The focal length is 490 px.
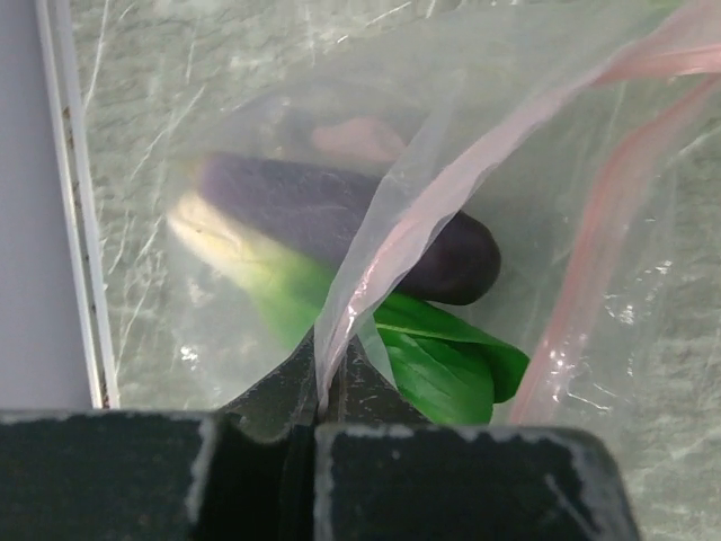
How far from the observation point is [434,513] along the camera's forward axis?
30 millimetres

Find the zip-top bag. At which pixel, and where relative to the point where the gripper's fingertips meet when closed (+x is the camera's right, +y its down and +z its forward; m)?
(269, 133), offset (-0.055, -0.112, 0.183)

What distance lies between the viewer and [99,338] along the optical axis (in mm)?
411

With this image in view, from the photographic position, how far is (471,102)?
0.302m

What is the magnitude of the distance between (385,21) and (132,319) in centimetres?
29.3

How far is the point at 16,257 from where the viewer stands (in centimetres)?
38.4

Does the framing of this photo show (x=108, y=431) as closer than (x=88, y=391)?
Yes

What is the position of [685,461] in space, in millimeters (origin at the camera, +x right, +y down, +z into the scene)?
(207, 122, 307)

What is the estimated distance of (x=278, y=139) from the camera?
33.1cm

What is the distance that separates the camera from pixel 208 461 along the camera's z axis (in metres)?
0.034

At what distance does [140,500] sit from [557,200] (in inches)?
12.12

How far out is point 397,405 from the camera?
3.29 inches

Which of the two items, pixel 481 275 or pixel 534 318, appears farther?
pixel 534 318

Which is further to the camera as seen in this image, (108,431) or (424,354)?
(424,354)

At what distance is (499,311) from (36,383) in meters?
0.378

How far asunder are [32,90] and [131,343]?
22.5 centimetres

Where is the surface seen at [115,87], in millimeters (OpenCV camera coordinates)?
(-183, -137, 360)

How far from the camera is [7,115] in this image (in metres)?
0.379
